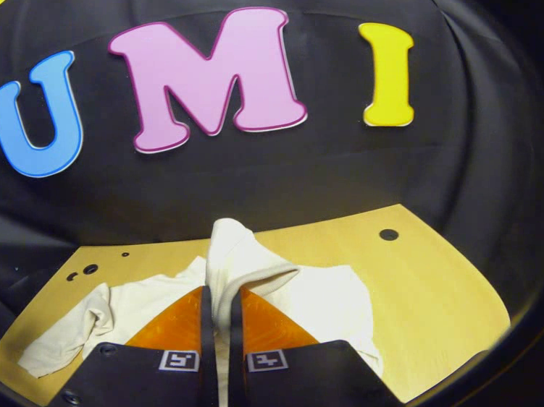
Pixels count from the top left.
I need to know if the garment at column 327, row 304 is closer than 20 centimeters to the camera.
Options: No | Yes
No
what depth is the point at column 276, row 270 at
Options: 6.3 centimeters | 13.9 centimeters | 2.9 centimeters | 30.5 centimeters
13.9 centimeters
Checking: how far is the point at column 240, row 206 from the garment at column 327, row 304?
Options: 17.3 centimeters | 33.9 centimeters
33.9 centimeters
What is the depth value of the point at column 240, row 206?
Options: 32.2 centimeters | 57.9 centimeters | 104.1 centimeters
57.9 centimeters
Estimate the distance between the camera and the point at column 146, row 102.
Options: 64.7 centimeters | 34.7 centimeters | 18.6 centimeters
34.7 centimeters
Is the point at column 294, row 312 nearer to the point the photo was taken from than the point at column 249, row 324?
Options: No | Yes
No
